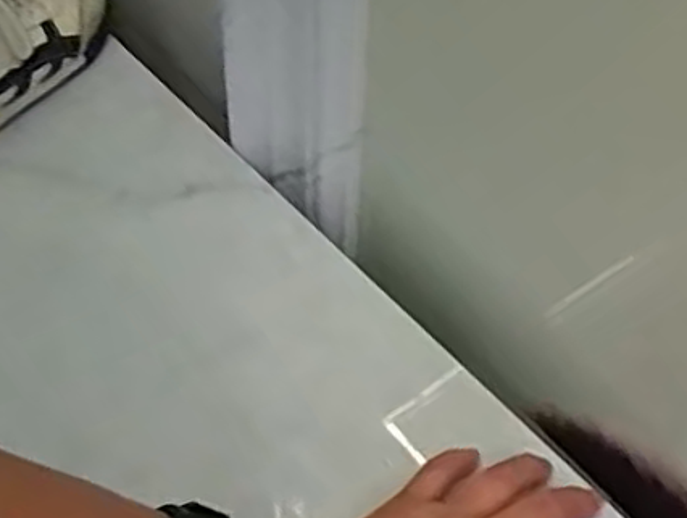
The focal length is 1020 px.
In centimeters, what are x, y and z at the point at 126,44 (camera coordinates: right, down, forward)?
(-14.6, -14.4, 67.9)

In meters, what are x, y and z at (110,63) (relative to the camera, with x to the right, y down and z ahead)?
(-0.156, -0.130, 0.674)

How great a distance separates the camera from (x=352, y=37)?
1.726 feet

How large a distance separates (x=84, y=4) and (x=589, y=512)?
0.450m

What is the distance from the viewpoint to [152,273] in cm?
59.3

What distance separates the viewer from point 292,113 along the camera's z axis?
1.946 ft

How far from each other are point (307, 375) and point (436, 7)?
0.204m

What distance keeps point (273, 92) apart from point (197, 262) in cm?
10.8

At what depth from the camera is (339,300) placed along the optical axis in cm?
56.9

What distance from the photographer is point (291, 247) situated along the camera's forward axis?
594 millimetres

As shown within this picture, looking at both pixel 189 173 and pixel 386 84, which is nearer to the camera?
pixel 386 84

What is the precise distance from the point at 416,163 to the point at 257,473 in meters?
0.188

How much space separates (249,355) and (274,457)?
5.9 centimetres

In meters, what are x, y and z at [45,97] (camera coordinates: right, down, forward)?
(-0.192, -0.104, 0.650)

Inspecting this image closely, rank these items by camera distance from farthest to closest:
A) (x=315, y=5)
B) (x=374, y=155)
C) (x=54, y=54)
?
(x=54, y=54) → (x=374, y=155) → (x=315, y=5)

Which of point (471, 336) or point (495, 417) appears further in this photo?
point (471, 336)

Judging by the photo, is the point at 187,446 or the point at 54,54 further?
the point at 54,54

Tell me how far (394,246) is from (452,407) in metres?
0.116

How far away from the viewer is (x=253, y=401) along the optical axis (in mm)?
552

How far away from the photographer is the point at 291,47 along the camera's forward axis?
0.555 metres

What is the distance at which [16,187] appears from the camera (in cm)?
62.2

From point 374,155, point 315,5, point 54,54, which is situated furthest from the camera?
point 54,54

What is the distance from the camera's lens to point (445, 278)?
0.609 meters
